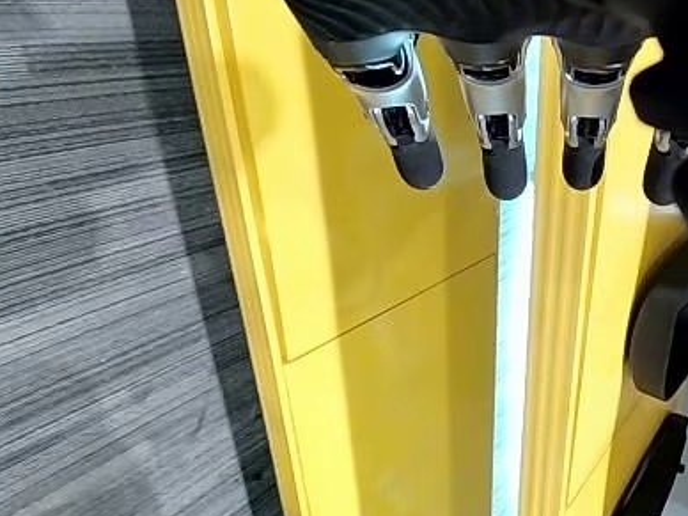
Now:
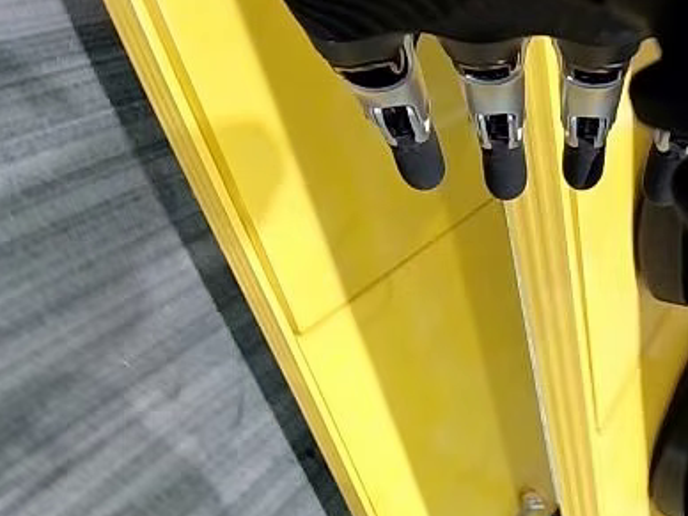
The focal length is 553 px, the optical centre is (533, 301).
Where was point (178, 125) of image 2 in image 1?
[224, 157]
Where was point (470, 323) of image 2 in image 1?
[443, 373]
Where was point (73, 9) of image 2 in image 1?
[139, 27]
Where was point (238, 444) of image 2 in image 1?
[190, 456]
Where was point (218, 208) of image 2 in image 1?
[241, 236]
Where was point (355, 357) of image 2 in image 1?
[331, 391]
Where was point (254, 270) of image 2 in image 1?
[259, 297]
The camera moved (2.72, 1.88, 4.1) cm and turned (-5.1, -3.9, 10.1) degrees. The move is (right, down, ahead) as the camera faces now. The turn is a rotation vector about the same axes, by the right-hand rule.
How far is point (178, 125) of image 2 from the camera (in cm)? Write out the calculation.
Match in image 1: (224, 157)
Lens distortion: small
With the camera's turn undone = (224, 157) rotated by (5.1, 3.9, -10.1) degrees = (241, 163)
Parallax in x = 241 - 178 = 63 px
Pixels from centre = 241 - 533 = -292 px
Depth = (focal length · move right - pixels from centre · move ahead) / parallax = (553 · 2.72 - (-292) · 4.1) / 63 = (1504.16 - (-1197.2)) / 63 = 2701.36 / 63 = 42.9 cm
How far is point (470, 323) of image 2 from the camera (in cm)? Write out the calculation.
Match in image 1: (443, 373)
Lens distortion: small
With the camera's turn undone = (443, 373) rotated by (5.1, 3.9, -10.1) degrees = (491, 334)
Parallax in x = 491 - 470 = 21 px
Pixels from centre = 491 - 533 = -42 px
Depth = (focal length · move right - pixels from centre · move ahead) / parallax = (553 · 2.72 - (-42) · 4.1) / 21 = (1504.16 - (-172.2)) / 21 = 1676.36 / 21 = 79.8 cm
